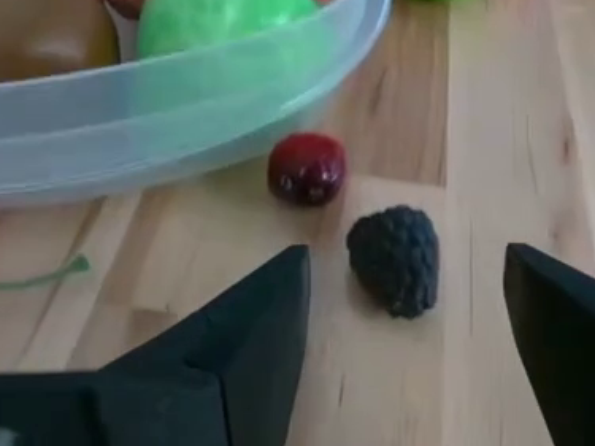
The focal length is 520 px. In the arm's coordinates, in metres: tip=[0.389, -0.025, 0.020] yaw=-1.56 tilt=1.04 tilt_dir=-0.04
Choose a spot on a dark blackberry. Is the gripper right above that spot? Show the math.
Dark blackberry: pixel (394, 259)
Going straight down, the gripper lands at: (400, 304)
Offset right in the picture ≈ -0.002 m
Offset up in the picture ≈ 0.009 m
Picture right, in the arm's axes = (cos(yaw), sin(yaw)) = (cos(-1.56), sin(-1.56)) = (0.011, -1.000)
Picture up, in the arm's axes = (-sin(yaw), cos(yaw)) = (1.000, 0.011)
Move = offset right × picture right + offset up × picture up = -0.002 × (0.011, -1.000) + 0.009 × (1.000, 0.011) = (0.009, 0.002) m
Target = tip + move = (0.389, -0.025) + (0.009, 0.002) = (0.398, -0.023) m
Length of the move = √(0.009² + 0.002²) = 0.009 m
Lined up (within 0.02 m)? 0.009 < 0.02, so yes
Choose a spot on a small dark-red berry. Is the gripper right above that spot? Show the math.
Small dark-red berry: pixel (308, 169)
Going straight down, the gripper lands at: (400, 304)
Offset right in the picture ≈ -0.025 m
Offset up in the picture ≈ 0.035 m
Picture right, in the arm's axes = (cos(yaw), sin(yaw)) = (cos(-1.56), sin(-1.56)) = (0.011, -1.000)
Picture up, in the arm's axes = (-sin(yaw), cos(yaw)) = (1.000, 0.011)
Move = offset right × picture right + offset up × picture up = -0.025 × (0.011, -1.000) + 0.035 × (1.000, 0.011) = (0.035, 0.025) m
Target = tip + move = (0.389, -0.025) + (0.035, 0.025) = (0.424, 0.000) m
Length of the move = √(0.035² + 0.025²) = 0.043 m
Lined up (within 0.02 m)? 0.043 ≥ 0.02, so no
